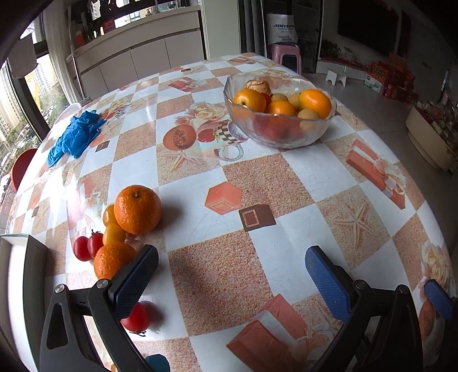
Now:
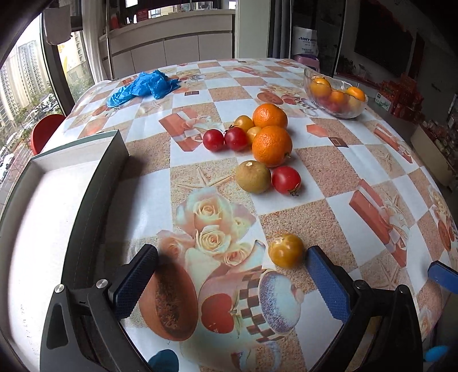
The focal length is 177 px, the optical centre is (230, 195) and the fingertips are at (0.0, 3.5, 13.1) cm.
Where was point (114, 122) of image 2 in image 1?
[46, 193]
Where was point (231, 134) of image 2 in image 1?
[91, 245]
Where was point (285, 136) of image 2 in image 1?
[119, 259]
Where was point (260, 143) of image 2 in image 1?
[97, 270]
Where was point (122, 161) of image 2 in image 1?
[43, 256]
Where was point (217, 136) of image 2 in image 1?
[81, 246]
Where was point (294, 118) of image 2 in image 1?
[195, 175]
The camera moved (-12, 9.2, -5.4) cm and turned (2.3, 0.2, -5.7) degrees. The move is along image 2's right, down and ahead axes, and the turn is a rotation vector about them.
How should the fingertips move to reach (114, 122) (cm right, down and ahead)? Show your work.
Match in image 1: (46, 193)
Lens distortion: too large to triangulate
Estimated depth ~ 22.4 cm
Right of the camera ~ -18.9 cm
Down from the camera ~ -11.9 cm
From the fingertips = (right, down, depth) - fingertips = (-18.9, -11.9, 22.4) - (0.0, 3.5, 13.1) = (-18.9, -15.4, 9.3) cm
Would closing now pinch that exact spot? no
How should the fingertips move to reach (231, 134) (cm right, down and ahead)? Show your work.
Match in image 1: (91, 245)
Lens distortion: too large to triangulate
Estimated depth ~ 15.9 cm
Right of the camera ~ 0.0 cm
Down from the camera ~ -5.7 cm
From the fingertips = (right, down, depth) - fingertips = (0.0, -5.7, 15.9) - (0.0, 3.5, 13.1) = (0.0, -9.2, 2.8) cm
Would closing now pinch that exact spot? no
